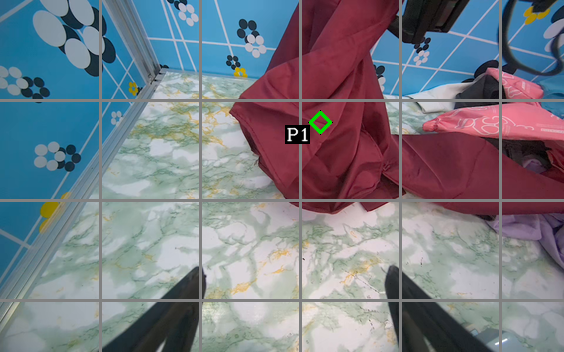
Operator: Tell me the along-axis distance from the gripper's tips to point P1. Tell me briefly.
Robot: 13.2 cm forward.
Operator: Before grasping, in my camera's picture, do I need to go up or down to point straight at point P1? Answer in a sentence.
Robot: The gripper should go up.
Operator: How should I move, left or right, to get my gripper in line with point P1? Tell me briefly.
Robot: Right, no doubt.
